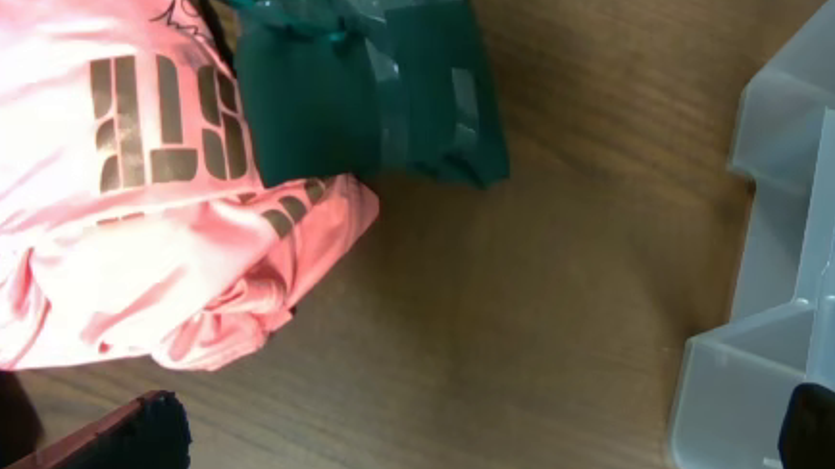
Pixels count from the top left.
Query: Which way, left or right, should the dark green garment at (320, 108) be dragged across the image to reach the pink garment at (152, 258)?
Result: left
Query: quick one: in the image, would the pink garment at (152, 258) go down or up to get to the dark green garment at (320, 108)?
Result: up
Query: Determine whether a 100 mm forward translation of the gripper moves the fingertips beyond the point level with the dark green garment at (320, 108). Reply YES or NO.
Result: NO
